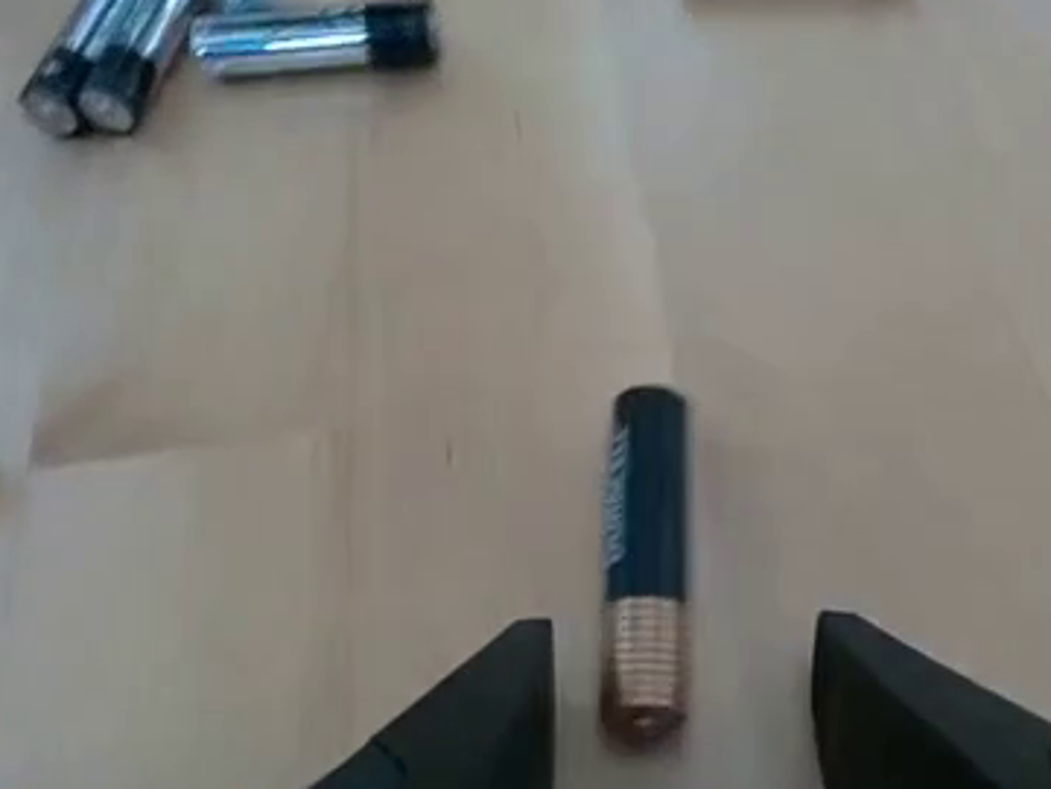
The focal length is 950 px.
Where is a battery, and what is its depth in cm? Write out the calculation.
Pixel: (369, 33)
Endpoints: (194, 50), (435, 32)
Size in the image = sqrt((435 - 194)**2 + (50 - 32)**2) = 242 px
Physical size ~ 4.3 cm
Distance from the camera = focal length * physical size / size in the image = 950 * 4.3 / 242 = 16.9 cm
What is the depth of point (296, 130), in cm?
16.4
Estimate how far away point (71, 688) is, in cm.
11.4
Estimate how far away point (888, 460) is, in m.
0.12
